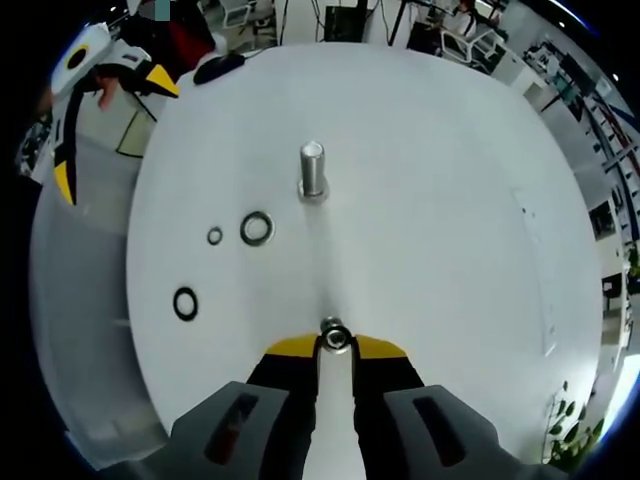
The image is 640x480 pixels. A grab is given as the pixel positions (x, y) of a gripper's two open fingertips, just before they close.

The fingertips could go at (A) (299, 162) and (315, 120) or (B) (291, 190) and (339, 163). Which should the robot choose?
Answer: B

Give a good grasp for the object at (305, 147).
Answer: [[285, 168], [339, 178]]

